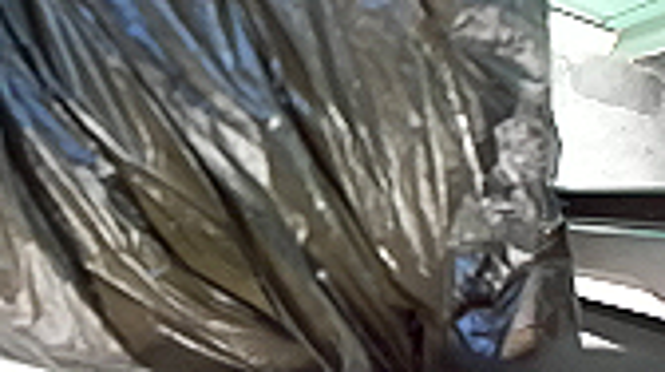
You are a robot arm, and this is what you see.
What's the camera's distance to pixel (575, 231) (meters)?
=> Depth: 0.219 m.
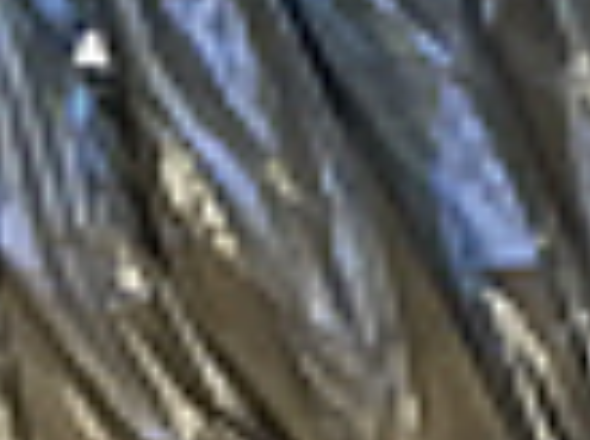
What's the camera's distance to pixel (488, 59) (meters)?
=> Depth: 0.126 m.
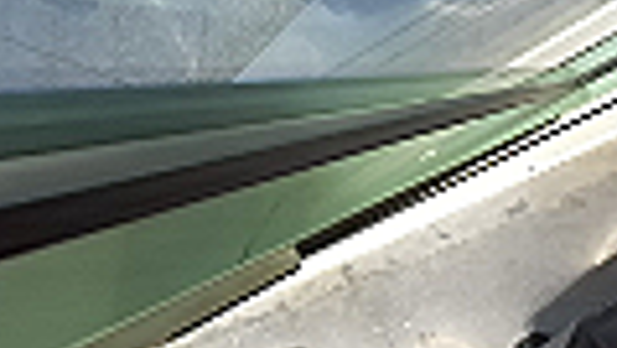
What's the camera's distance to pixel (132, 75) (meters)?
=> Depth: 0.191 m.
